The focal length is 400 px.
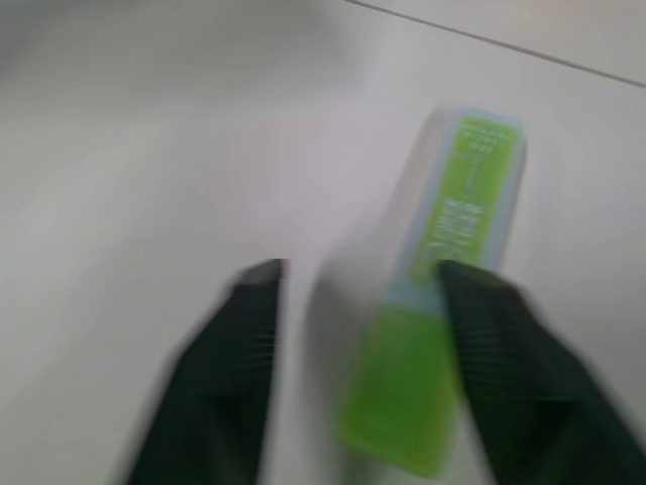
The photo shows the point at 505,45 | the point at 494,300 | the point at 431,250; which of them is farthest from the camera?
the point at 505,45

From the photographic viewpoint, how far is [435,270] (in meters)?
0.108

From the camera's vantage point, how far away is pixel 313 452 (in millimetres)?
85

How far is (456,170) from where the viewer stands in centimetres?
12.6

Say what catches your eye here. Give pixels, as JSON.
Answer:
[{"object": "short chunky light-green highlighter", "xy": [439, 304]}]

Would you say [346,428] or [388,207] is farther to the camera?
[388,207]

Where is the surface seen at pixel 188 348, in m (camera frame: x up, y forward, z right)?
(-0.019, 0.071, -0.023)

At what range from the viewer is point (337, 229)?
121mm

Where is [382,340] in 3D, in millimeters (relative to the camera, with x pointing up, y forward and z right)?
(-24, 97, 15)

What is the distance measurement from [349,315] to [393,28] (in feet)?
0.446

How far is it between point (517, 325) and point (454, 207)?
0.179 ft

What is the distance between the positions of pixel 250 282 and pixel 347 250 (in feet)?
0.128

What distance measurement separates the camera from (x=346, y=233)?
0.121 metres

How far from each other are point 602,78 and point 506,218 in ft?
0.266

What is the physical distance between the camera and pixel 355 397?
0.088m

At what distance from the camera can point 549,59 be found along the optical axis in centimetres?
15.8

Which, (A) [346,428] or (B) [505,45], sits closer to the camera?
(A) [346,428]

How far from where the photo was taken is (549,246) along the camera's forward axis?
11.4cm
